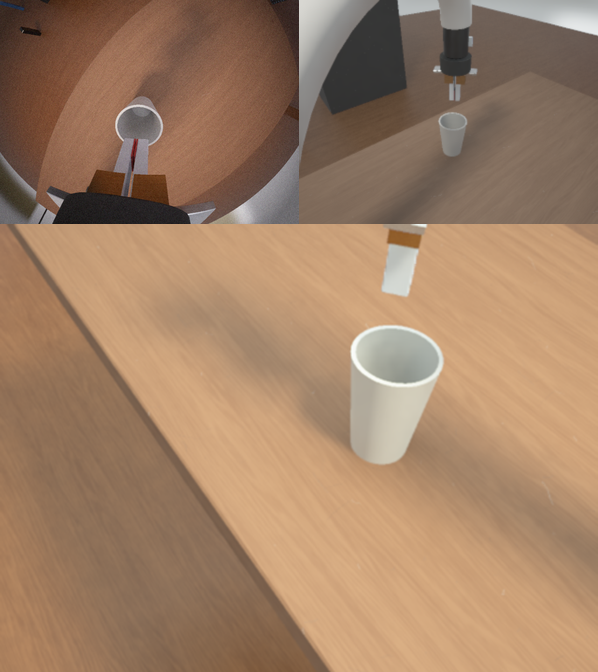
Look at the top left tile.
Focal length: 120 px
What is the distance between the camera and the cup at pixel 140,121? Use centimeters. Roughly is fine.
25 cm
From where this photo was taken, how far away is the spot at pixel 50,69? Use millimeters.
970 mm
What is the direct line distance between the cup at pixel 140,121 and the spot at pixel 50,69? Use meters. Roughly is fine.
1.37 m
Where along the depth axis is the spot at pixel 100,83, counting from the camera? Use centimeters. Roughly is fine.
25 cm
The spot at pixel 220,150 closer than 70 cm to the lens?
yes
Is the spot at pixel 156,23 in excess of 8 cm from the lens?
yes
